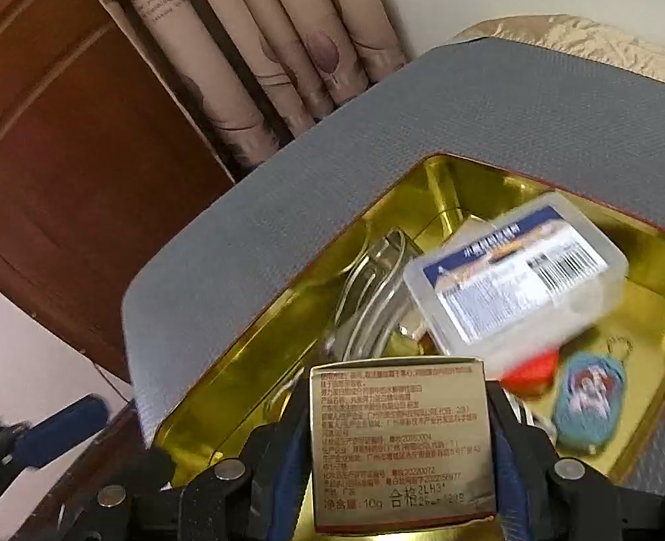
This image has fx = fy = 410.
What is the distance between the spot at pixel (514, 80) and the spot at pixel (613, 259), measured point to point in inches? 11.4
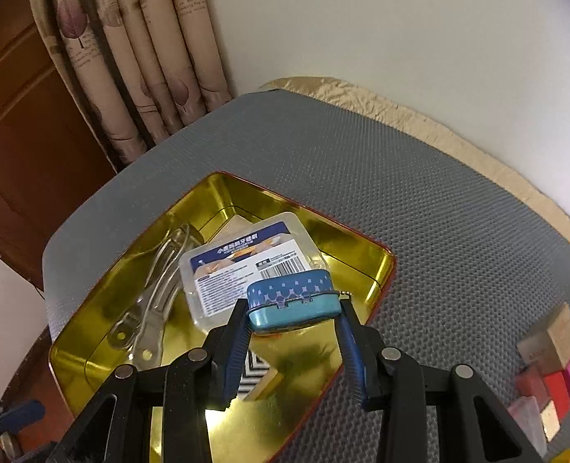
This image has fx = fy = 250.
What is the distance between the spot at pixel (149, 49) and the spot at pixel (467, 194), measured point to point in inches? 29.2
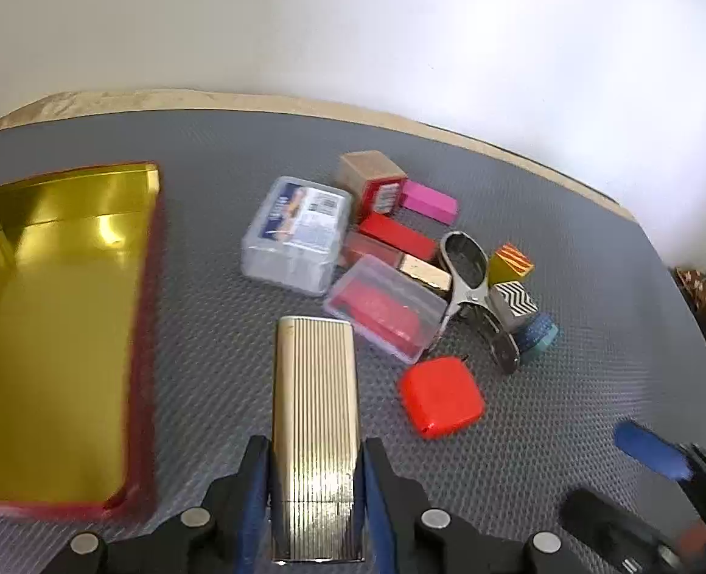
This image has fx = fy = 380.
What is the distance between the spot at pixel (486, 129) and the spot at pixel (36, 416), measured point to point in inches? 25.9
